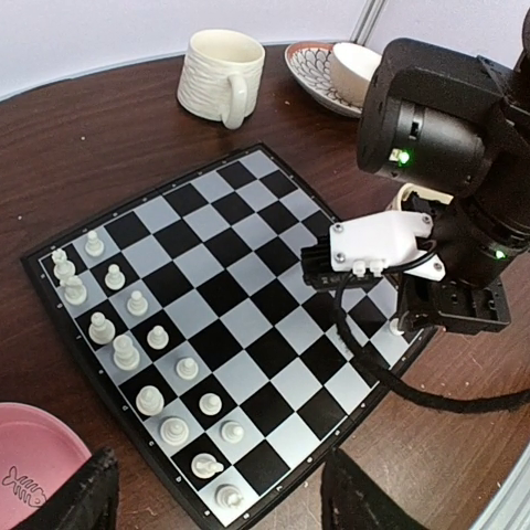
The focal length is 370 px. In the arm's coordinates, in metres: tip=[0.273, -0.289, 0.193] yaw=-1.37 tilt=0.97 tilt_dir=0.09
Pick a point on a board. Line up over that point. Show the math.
Board: at (209, 243)
Going straight down, the gripper lands at: (183, 471)
Offset right in the picture ≈ 0.014 m
Offset up in the picture ≈ 0.187 m
Picture right, in the arm's axes = (cos(yaw), sin(yaw)) = (cos(-1.37), sin(-1.37)) = (0.199, -0.980)
Picture up, in the arm's axes = (-sin(yaw), cos(yaw)) = (0.980, 0.199)
Move = offset right × picture right + offset up × picture up = 0.014 × (0.199, -0.980) + 0.187 × (0.980, 0.199) = (0.186, 0.023) m
Goal = tip + move = (0.273, -0.289) + (0.186, 0.023) = (0.459, -0.266) m
Length of the move = √(0.186² + 0.023²) = 0.187 m
Lined up to begin with (within 0.02 m)? 0.187 ≥ 0.02, so no
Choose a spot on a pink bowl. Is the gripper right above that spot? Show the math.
Pink bowl: at (7, 455)
Going straight down, the gripper lands at: (183, 471)
Offset right in the picture ≈ -0.130 m
Offset up in the picture ≈ -0.004 m
Picture right, in the arm's axes = (cos(yaw), sin(yaw)) = (cos(-1.37), sin(-1.37)) = (0.199, -0.980)
Picture up, in the arm's axes = (-sin(yaw), cos(yaw)) = (0.980, 0.199)
Move = offset right × picture right + offset up × picture up = -0.130 × (0.199, -0.980) + (-0.004) × (0.980, 0.199) = (-0.030, 0.127) m
Goal = tip + move = (0.273, -0.289) + (-0.030, 0.127) = (0.243, -0.162) m
Length of the move = √((-0.030)² + 0.127²) = 0.130 m
Lined up (within 0.02 m)? 0.130 ≥ 0.02, so no
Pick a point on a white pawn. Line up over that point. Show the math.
White pawn: at (93, 247)
Going straight down, the gripper lands at: (183, 471)
Offset right in the picture ≈ -0.084 m
Offset up in the picture ≈ 0.168 m
Picture right, in the arm's axes = (cos(yaw), sin(yaw)) = (cos(-1.37), sin(-1.37)) = (0.199, -0.980)
Picture up, in the arm's axes = (-sin(yaw), cos(yaw)) = (0.980, 0.199)
Move = offset right × picture right + offset up × picture up = -0.084 × (0.199, -0.980) + 0.168 × (0.980, 0.199) = (0.148, 0.116) m
Goal = tip + move = (0.273, -0.289) + (0.148, 0.116) = (0.421, -0.173) m
Length of the move = √(0.148² + 0.116²) = 0.188 m
Lined up to begin with (within 0.02 m)? 0.188 ≥ 0.02, so no
